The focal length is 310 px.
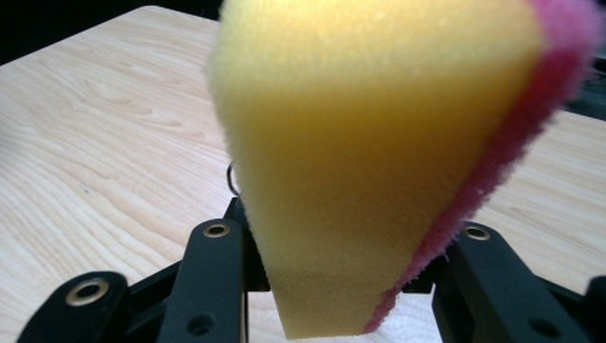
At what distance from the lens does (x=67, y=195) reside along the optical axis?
0.291 m

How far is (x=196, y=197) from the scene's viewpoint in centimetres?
28.3

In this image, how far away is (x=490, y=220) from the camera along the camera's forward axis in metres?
0.256

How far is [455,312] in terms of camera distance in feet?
0.229

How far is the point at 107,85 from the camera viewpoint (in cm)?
41.9

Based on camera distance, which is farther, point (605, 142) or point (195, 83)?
point (195, 83)

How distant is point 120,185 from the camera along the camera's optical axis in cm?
29.7

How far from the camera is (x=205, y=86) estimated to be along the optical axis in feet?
1.342

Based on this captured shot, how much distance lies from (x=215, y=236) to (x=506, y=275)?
63 millimetres

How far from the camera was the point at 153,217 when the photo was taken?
0.885 ft

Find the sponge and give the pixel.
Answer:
(372, 165)

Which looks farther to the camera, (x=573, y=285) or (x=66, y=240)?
(x=66, y=240)

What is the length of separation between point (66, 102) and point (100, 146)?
122 mm

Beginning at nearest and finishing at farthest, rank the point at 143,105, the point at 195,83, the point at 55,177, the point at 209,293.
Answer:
1. the point at 209,293
2. the point at 55,177
3. the point at 143,105
4. the point at 195,83

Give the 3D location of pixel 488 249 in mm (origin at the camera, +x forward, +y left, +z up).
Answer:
(69, -41, -17)

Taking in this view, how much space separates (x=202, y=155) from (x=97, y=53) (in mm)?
320

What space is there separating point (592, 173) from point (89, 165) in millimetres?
490

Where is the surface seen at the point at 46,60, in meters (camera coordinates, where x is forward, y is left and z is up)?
(0.474, 0.393, 0.170)
